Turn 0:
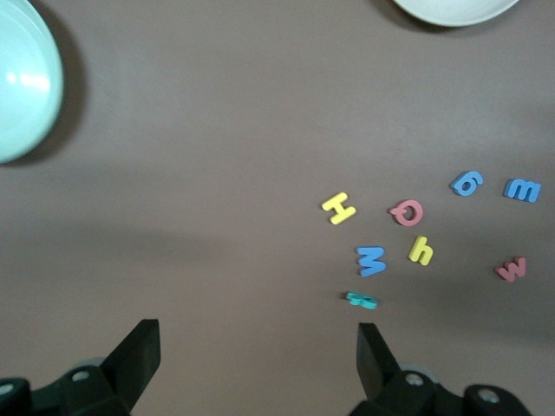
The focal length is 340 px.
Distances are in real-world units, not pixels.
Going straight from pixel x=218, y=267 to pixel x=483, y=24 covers 43 centimetres.
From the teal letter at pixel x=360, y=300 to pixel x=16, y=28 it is 50 centimetres.
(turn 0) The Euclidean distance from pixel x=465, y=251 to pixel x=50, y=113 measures 52 centimetres.
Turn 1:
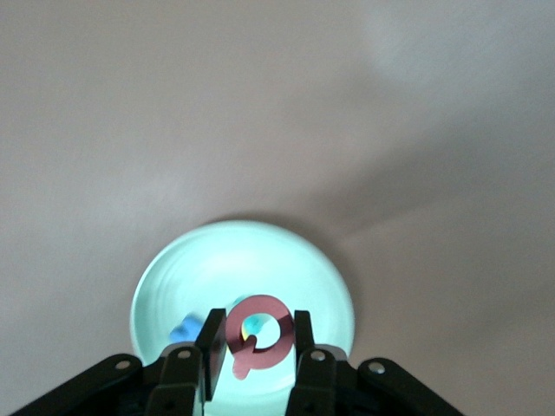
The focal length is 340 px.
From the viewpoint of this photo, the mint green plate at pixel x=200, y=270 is 31 centimetres away.
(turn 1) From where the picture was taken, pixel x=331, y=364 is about 11 centimetres away.
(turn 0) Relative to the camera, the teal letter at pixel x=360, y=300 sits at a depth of 42 centimetres.
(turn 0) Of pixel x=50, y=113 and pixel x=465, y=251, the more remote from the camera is pixel x=465, y=251.
